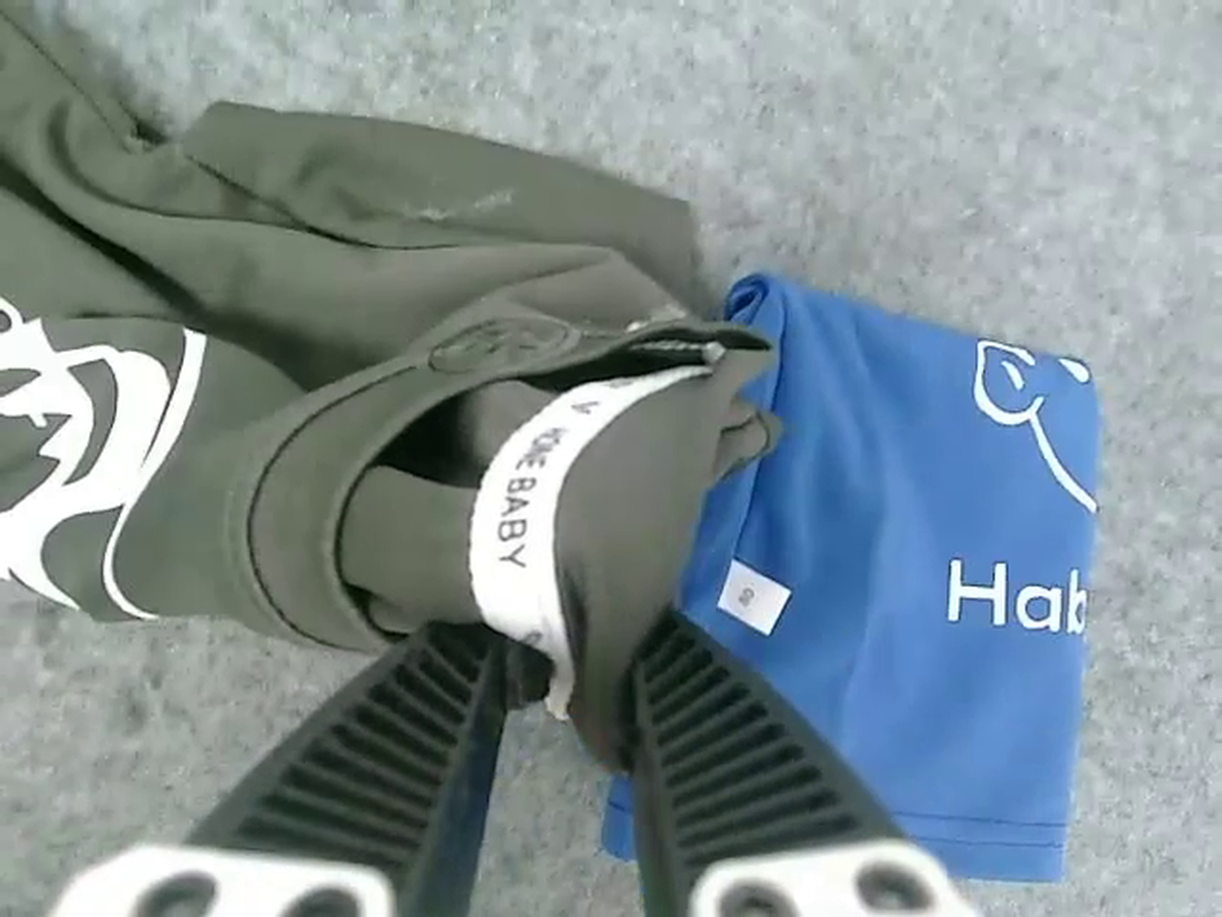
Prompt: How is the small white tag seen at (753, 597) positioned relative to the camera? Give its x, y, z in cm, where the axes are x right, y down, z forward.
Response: (4.0, 3.9, 23.0)

